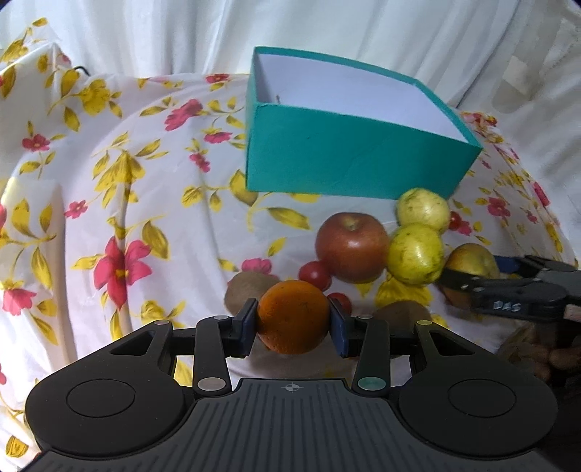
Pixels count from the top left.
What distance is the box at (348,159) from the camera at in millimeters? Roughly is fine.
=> 268mm.
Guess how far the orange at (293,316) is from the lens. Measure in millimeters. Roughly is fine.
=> 120mm.
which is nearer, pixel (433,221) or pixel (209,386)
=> Pixel (209,386).
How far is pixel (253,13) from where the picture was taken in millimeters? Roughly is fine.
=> 358mm.
